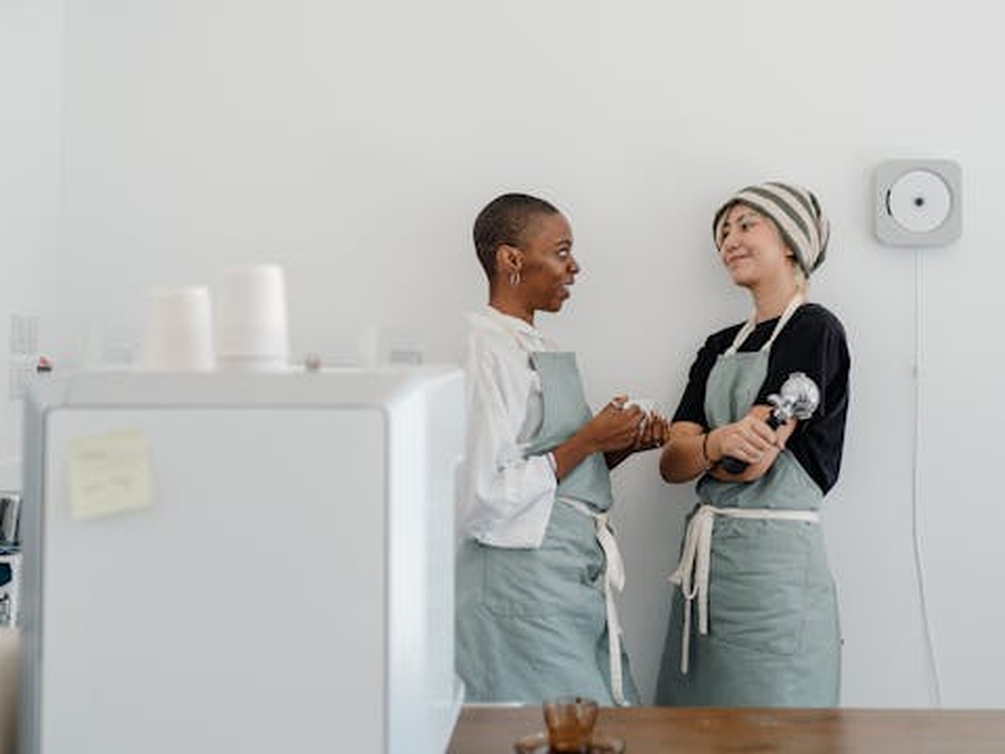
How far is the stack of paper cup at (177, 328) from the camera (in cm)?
110.8
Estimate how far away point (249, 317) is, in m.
1.12
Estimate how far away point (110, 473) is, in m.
0.99
